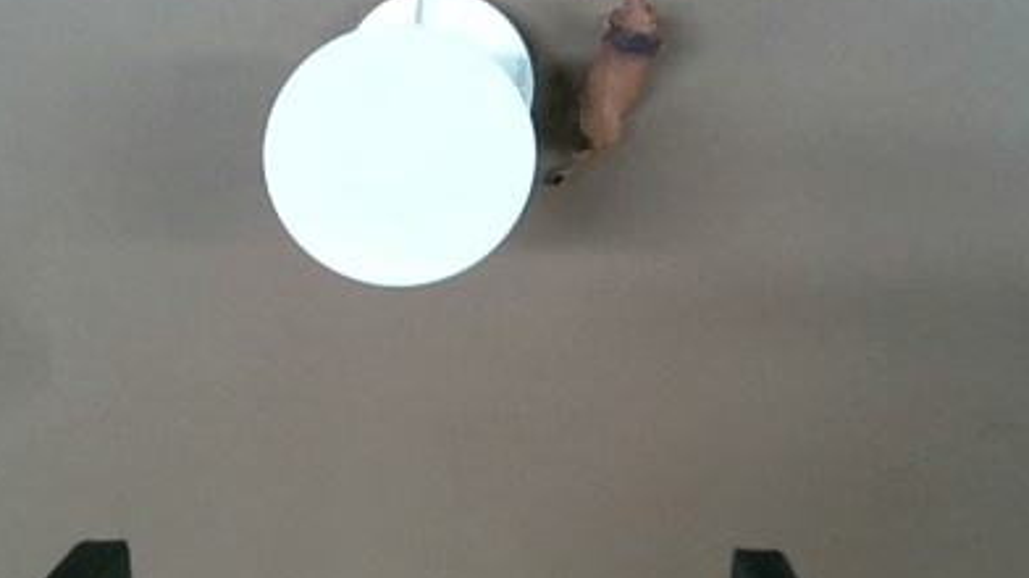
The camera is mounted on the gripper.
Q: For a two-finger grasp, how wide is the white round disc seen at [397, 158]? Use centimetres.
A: Maybe 11.5 centimetres.
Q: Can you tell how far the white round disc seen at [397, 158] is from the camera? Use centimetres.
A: About 43.3 centimetres from the camera.
